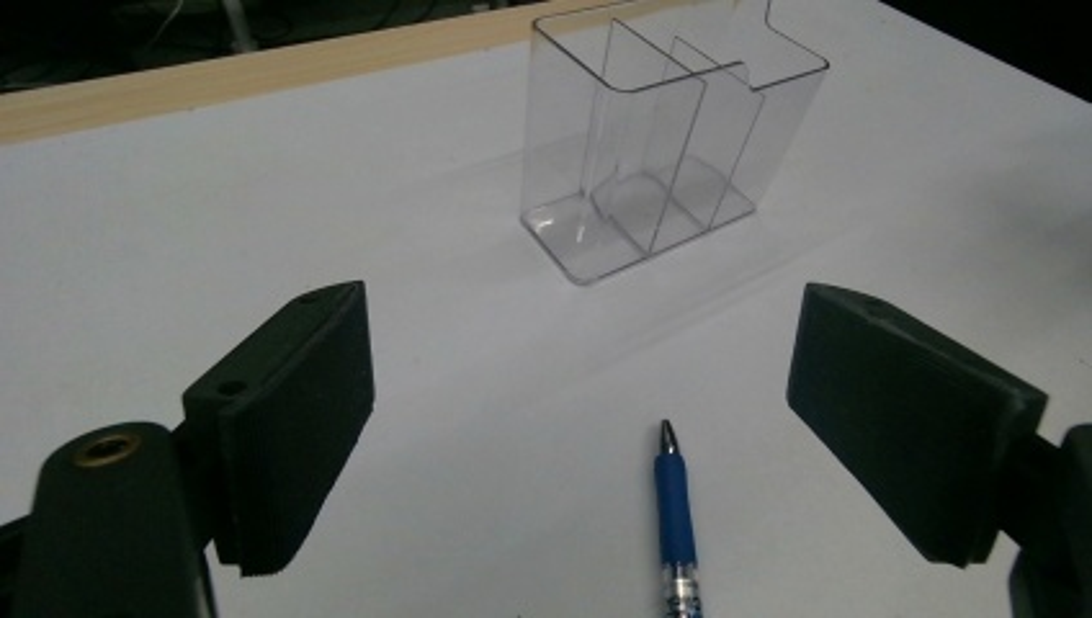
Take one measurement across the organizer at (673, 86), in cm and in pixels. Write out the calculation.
Real size ≈ 13.0 cm
Edges: (526, 141), (789, 141)
Size in the image = 789 − 526 = 263 px
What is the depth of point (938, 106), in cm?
41.4
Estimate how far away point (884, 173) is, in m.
0.351
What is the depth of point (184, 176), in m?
0.294
